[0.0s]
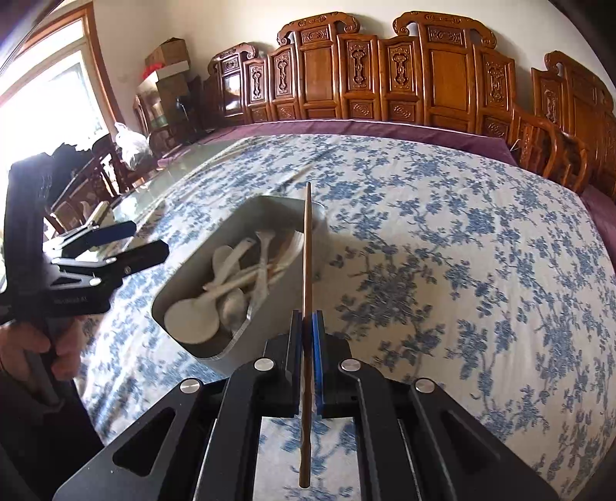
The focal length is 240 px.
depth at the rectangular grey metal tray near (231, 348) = 17 cm
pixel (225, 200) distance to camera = 44 cm
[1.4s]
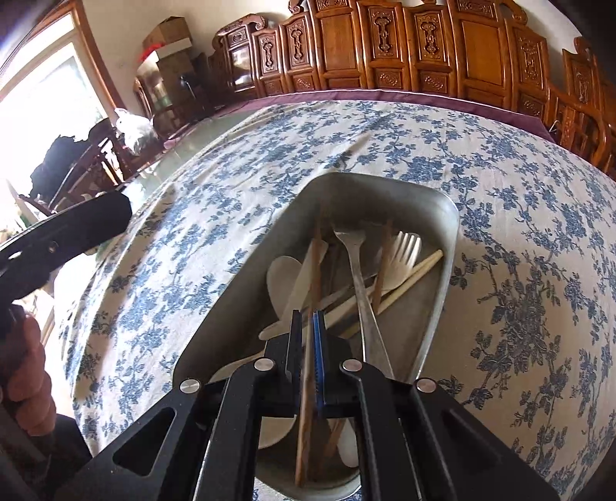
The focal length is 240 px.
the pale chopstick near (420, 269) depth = 17 cm
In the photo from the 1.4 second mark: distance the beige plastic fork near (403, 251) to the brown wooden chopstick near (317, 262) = 7 cm
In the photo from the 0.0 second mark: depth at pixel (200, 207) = 44 cm
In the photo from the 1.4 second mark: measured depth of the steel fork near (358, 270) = 17 cm
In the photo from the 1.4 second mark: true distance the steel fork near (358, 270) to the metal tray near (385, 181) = 7 cm
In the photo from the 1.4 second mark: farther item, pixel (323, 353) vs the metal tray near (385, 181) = The metal tray near (385, 181)
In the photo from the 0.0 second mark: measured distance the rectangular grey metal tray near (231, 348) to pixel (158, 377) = 13 cm
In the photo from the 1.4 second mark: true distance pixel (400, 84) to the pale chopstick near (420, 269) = 112 cm
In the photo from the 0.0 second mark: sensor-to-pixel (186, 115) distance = 135 cm
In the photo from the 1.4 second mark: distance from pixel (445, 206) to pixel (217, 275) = 21 cm
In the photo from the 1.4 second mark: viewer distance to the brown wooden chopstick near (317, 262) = 18 cm
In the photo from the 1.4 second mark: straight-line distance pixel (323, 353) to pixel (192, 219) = 30 cm
